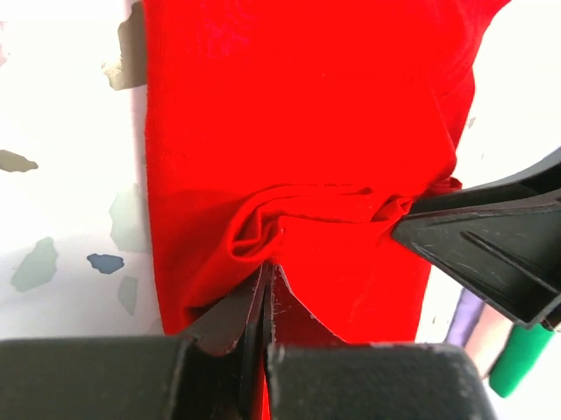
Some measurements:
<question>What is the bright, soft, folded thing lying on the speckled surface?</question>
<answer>It is a piece of red cloth.</answer>
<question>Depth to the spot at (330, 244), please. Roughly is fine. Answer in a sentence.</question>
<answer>The range from the camera to the spot at (330, 244) is 17 centimetres.</answer>
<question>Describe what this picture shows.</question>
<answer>Black gripper fingers are at a wrinkled red cloth on a white speckled surface, with a few colored objects at the right edge.</answer>
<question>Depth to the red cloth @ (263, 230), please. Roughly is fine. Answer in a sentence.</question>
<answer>Along the camera's viewing axis, the red cloth @ (263, 230) is 14 centimetres out.</answer>
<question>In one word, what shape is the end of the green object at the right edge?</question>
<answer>Rounded</answer>
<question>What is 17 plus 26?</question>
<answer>It is 43</answer>
